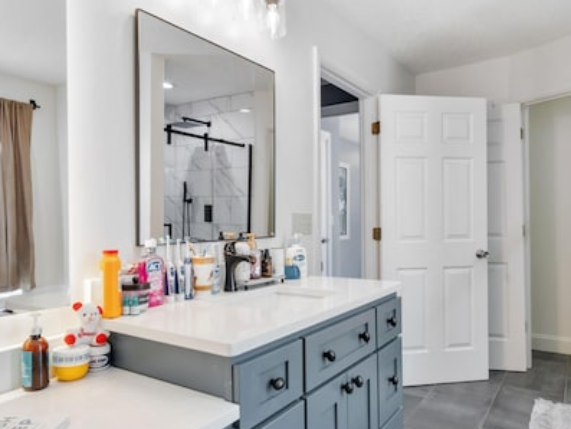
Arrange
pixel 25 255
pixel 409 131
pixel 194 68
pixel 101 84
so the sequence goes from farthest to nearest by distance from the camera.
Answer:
pixel 409 131 > pixel 194 68 > pixel 101 84 > pixel 25 255

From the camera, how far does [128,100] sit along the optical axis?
144 centimetres

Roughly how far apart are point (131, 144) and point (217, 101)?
1.57 ft

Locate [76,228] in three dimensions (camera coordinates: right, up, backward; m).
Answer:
(-0.60, -0.04, -1.27)

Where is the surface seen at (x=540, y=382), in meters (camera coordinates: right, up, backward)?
(1.79, -1.19, -3.16)

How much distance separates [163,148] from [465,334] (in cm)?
259

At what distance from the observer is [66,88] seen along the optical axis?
1252 mm

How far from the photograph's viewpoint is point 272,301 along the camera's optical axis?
1.64m

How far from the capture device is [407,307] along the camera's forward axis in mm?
3097

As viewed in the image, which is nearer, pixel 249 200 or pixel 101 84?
pixel 101 84

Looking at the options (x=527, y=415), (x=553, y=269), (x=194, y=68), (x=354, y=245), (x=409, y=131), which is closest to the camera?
(x=194, y=68)

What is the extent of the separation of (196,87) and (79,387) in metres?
1.13

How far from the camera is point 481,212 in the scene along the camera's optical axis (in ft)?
10.7

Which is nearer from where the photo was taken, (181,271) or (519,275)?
(181,271)

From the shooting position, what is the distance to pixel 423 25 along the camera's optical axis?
302 centimetres

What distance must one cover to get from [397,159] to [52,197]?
2.44 metres

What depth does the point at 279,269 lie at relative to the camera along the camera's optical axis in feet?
6.60

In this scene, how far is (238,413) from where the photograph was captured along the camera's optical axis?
0.93 m

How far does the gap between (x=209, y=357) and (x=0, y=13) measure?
0.98m

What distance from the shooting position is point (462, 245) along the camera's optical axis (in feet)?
10.5

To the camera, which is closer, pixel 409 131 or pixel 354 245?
pixel 409 131

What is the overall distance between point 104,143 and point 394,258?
225 centimetres

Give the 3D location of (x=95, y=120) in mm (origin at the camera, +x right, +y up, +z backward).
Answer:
(-567, 278, -1331)
